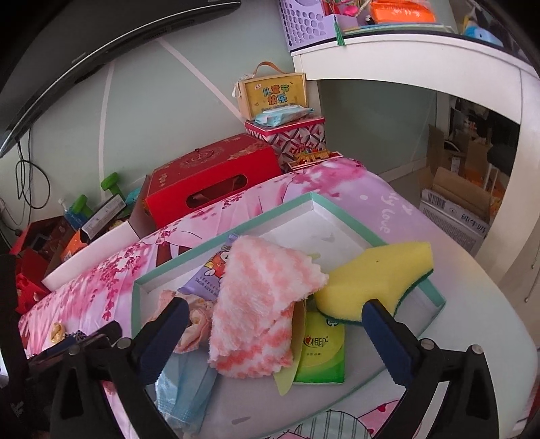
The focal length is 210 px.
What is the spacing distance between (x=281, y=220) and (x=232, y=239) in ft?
0.250

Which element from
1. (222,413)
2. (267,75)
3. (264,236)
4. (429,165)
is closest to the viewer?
(222,413)

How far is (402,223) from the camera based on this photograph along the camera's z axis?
9.87 inches

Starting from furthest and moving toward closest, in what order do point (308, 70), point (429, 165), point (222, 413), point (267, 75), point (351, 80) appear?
point (429, 165)
point (351, 80)
point (267, 75)
point (308, 70)
point (222, 413)

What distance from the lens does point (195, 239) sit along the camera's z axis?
1.050ft

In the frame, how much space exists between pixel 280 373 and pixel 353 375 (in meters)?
0.063

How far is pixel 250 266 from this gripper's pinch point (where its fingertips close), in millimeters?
37

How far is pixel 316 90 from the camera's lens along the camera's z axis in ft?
1.803

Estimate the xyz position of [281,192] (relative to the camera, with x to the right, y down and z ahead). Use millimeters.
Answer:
(14, -80, 358)

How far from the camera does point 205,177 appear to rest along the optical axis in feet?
1.462

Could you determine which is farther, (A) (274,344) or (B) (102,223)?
(B) (102,223)

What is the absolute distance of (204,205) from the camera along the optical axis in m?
0.456

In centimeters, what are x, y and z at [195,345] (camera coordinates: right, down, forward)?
(-6.5, 8.8, 14.7)

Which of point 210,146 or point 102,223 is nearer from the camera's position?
point 102,223

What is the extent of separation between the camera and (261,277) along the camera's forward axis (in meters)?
0.154

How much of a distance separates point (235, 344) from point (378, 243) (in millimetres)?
173

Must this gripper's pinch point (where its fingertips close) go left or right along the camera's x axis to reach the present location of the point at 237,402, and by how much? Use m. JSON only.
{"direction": "left", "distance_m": 0.033}

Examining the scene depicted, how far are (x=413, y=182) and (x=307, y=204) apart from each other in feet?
3.932

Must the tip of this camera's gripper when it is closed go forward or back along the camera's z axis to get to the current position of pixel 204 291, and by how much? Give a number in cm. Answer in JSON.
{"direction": "forward", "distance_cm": 8.6}

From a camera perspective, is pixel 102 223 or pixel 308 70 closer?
pixel 102 223

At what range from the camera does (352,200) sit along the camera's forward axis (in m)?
0.308

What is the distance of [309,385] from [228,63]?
0.787 meters

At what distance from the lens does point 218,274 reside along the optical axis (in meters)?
0.228

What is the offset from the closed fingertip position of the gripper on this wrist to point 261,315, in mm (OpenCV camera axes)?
(-10, 21, 17)

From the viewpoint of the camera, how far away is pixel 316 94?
0.559 m

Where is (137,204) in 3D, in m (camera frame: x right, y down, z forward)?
(-0.346, -0.087, 0.440)

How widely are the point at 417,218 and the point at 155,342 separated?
32.7 centimetres
